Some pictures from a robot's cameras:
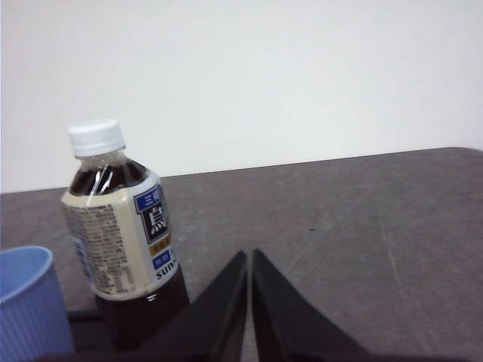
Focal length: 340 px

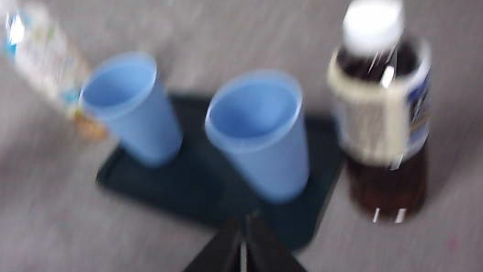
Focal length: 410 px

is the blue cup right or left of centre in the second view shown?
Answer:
left
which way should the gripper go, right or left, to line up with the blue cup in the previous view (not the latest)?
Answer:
left
